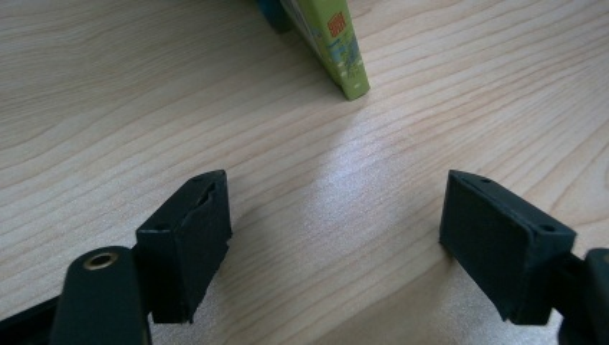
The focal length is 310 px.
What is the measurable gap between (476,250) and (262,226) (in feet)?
0.211

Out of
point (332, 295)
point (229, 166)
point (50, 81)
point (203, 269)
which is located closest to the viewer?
point (203, 269)

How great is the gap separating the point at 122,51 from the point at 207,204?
11.9 centimetres

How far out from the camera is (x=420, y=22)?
0.158 metres

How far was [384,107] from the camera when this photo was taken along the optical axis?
0.429 ft

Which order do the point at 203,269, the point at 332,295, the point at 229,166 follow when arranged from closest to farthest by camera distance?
the point at 203,269, the point at 332,295, the point at 229,166

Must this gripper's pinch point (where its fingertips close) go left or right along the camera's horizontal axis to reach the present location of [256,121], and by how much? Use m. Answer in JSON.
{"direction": "left", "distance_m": 0.030}

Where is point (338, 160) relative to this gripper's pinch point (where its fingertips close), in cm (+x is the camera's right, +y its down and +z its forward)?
(0.3, -1.2, 0.5)

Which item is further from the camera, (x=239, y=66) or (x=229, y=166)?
(x=239, y=66)

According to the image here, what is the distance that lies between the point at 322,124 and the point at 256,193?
39 millimetres

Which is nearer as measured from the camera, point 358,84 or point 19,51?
point 358,84

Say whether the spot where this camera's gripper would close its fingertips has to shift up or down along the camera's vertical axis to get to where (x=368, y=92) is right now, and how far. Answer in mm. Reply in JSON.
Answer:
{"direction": "up", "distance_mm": 42}

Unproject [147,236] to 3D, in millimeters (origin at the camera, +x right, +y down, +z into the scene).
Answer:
(-31, 12, 61)

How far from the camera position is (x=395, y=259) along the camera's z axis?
0.101 m

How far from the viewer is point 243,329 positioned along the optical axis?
0.091 meters

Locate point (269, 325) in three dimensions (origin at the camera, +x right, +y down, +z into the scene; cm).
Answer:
(-1.1, 4.5, 9.2)

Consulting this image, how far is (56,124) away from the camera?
12.8 centimetres

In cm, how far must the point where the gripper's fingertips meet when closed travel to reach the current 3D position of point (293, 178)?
1.5

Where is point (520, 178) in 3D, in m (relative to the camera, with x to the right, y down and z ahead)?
(0.079, 0.002, 0.114)

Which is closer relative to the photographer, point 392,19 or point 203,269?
point 203,269

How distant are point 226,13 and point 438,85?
0.372ft

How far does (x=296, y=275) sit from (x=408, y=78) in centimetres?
9.8

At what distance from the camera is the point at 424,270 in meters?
0.099

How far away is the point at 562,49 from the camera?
14.7cm

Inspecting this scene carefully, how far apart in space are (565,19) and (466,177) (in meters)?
0.141

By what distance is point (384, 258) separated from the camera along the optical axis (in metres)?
0.101

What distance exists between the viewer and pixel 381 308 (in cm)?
9.4
